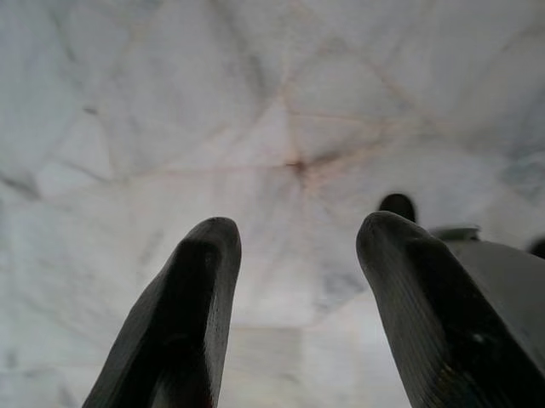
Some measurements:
> Going by depth from the camera, is the spot at pixel (239, 99) the nearer one relative to the spot at pixel (110, 229)?
(A) Yes
(B) No
A
> Estimate, in the real 3D scene, the distance from the spot at pixel (239, 99) to the spot at pixel (87, 235).
(A) 28.5 in
(B) 40.3 in
(C) 20.1 in
(D) 14.2 in
C
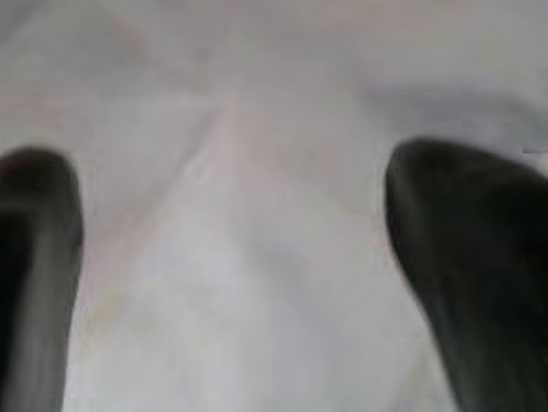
> Going by depth from the camera, is the spot at pixel (238, 4) the nearer one relative to the spot at pixel (464, 35)?
(A) No
(B) Yes
B
> Estimate, in the real 3D scene, the distance from the spot at pixel (522, 102) to the spot at pixel (464, 35).
(A) 6.1 in
(B) 3.5 in
B
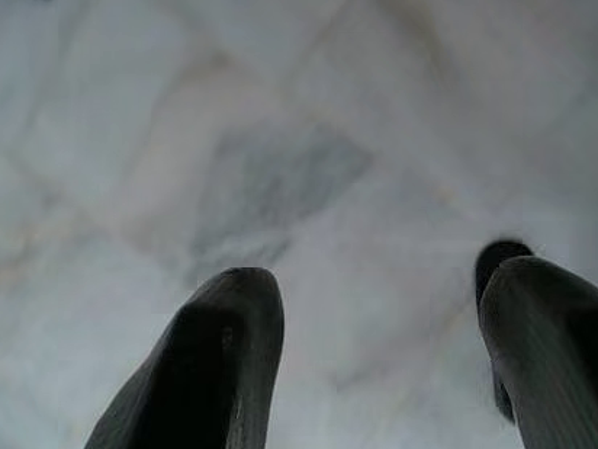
> Going by depth from the camera, is the spot at pixel (211, 150) the nearer one relative to the spot at pixel (587, 302)?
(A) Yes
(B) No
B
> Estimate, in the real 3D scene, the distance from the spot at pixel (211, 150) to the spot at pixel (482, 131).
(A) 5.8 in
(B) 8.5 in
(C) 18.1 in
(D) 12.4 in
D
